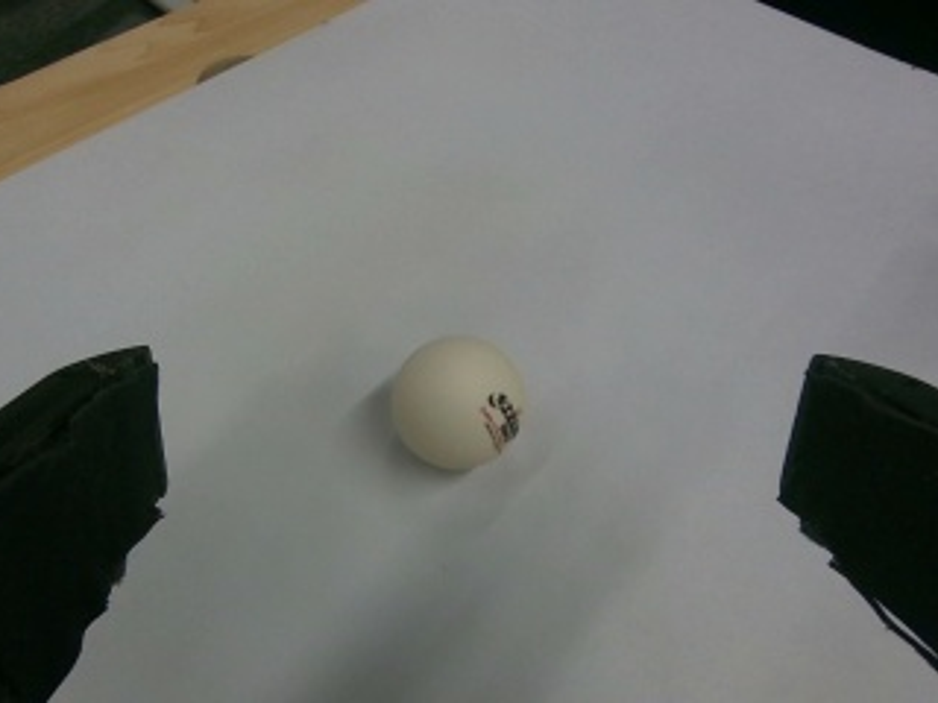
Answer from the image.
In reality, the cream ping-pong ball is four centimetres wide.
Looking through the camera, the cream ping-pong ball is about eighteen centimetres away.
